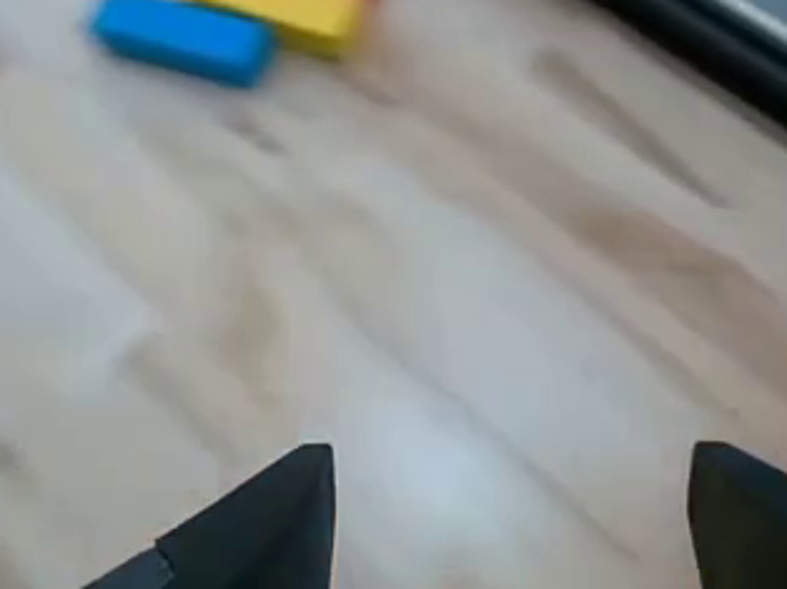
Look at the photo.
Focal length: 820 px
- Moving the blue block at <204, 41> which way, left or right, would make it more off-centre in the picture?
= left
- Assuming grippers parked at each side edge of the image and the closer one picks things up, will the left gripper pick up the blue block at <204, 41>?
= yes
